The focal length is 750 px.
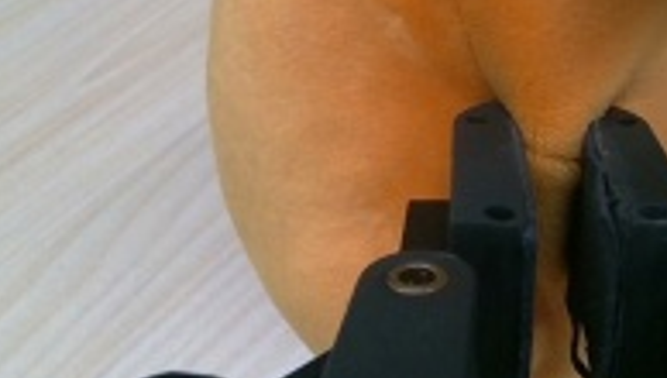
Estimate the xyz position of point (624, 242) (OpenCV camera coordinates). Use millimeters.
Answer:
(30, 6, 74)

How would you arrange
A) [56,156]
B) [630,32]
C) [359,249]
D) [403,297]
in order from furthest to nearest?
[56,156] → [359,249] → [630,32] → [403,297]

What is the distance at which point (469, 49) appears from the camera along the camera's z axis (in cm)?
9.9

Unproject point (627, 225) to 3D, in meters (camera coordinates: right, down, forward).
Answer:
(0.030, 0.004, 0.073)

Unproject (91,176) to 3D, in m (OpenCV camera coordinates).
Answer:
(-0.077, -0.005, 0.263)

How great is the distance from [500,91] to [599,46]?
0.048 feet

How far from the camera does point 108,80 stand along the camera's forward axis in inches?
11.45

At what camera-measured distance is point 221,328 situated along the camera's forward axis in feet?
0.706

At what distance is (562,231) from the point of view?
9.8 cm

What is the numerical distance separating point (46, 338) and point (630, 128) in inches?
7.33

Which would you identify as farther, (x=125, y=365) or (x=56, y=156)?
(x=56, y=156)

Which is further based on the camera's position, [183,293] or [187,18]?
[187,18]

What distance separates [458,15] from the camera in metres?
0.096

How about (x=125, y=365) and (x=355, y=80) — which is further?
(x=125, y=365)

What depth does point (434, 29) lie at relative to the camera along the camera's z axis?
98 millimetres

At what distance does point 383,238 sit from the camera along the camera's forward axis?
11.4 cm

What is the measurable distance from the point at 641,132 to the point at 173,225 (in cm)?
17.4

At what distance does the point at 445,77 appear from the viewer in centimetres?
10.2

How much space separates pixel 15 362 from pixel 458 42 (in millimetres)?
177

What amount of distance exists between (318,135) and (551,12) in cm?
3.8

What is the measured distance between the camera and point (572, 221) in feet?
0.318

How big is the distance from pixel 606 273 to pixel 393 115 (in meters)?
0.039

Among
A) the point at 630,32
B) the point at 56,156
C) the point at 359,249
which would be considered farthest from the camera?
the point at 56,156
